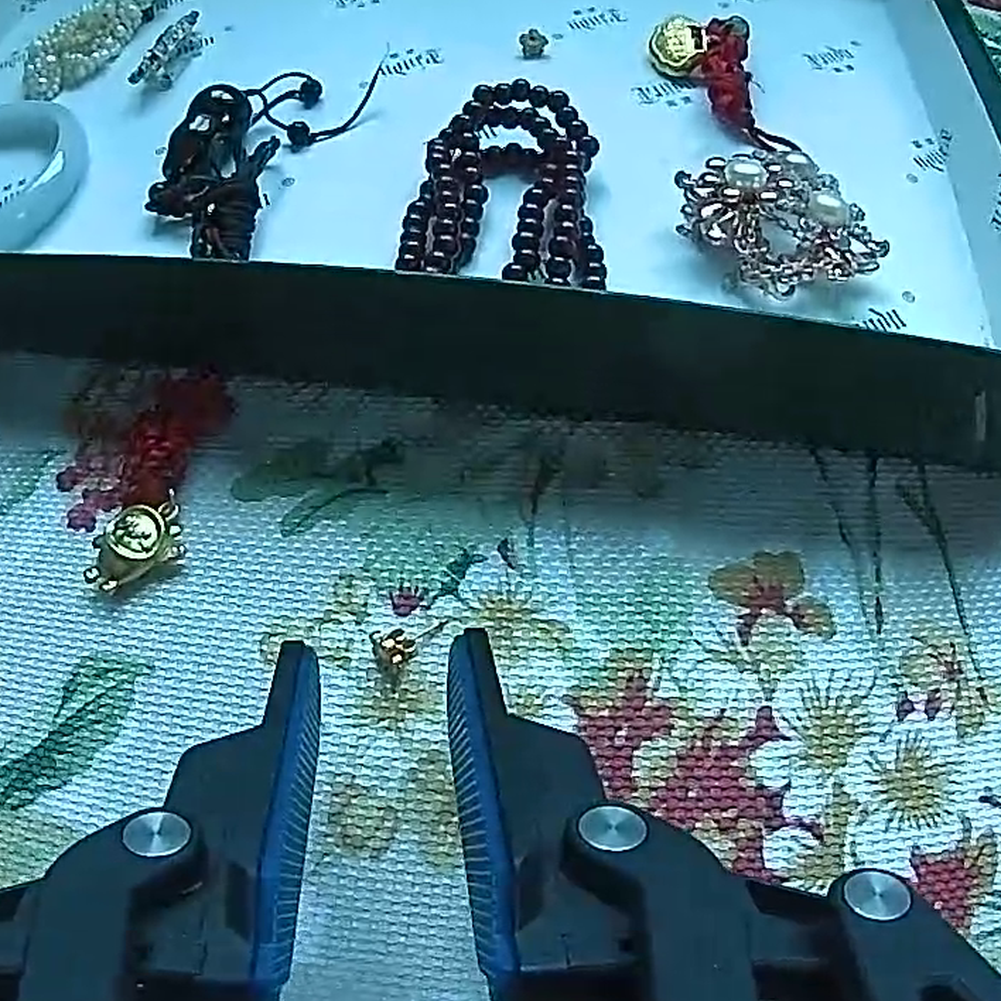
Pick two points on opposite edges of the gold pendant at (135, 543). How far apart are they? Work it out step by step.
Actual size ≈ 1.7 cm
Opposite edges: (95, 561), (181, 524)
Size in the image = √((181 − 95)² + (561 − 524)²) = 94 px
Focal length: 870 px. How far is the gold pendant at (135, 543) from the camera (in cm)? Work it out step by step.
Depth = focal length × actual size / size in the image = 870 × 1.7 / 94 = 15.7 cm
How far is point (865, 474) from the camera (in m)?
0.15
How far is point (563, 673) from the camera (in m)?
0.14
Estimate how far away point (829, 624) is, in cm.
13.2
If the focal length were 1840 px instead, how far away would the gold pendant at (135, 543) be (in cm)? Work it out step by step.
Depth = focal length × actual size / size in the image = 1840 × 1.7 / 94 = 33.3 cm
